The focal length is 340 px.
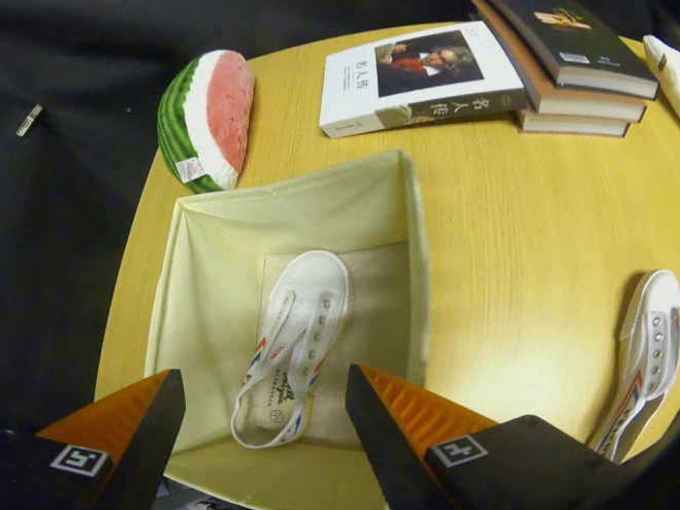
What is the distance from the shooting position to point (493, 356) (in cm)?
30.7

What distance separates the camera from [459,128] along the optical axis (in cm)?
39.0

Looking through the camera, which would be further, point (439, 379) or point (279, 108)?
point (279, 108)

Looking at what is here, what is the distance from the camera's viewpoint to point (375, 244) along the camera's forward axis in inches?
14.00

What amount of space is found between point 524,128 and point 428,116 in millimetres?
129

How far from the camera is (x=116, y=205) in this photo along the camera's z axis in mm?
809

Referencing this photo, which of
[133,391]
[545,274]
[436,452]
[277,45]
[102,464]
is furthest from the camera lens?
[277,45]

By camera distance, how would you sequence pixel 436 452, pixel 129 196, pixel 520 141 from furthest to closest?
pixel 129 196 > pixel 520 141 > pixel 436 452

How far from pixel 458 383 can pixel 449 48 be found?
0.455m

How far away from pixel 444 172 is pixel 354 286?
18.6 cm

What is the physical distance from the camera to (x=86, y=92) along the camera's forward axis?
59.7 cm

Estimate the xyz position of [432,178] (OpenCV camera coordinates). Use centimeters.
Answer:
(11.4, -10.2, 38.5)

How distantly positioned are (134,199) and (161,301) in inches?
31.51

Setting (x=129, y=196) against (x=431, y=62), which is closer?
(x=431, y=62)

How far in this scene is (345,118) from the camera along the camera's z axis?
0.397 m

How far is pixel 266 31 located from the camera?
55.4 cm

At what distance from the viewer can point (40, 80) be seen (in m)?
0.496

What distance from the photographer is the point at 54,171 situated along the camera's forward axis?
2.085 ft

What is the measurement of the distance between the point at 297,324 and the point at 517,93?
388 mm

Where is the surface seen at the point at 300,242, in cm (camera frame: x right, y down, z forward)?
(-4.1, -1.6, 35.8)

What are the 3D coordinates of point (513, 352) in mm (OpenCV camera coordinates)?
(182, 112, 301)

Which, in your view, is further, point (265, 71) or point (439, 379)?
point (265, 71)

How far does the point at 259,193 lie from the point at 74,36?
29.26 inches
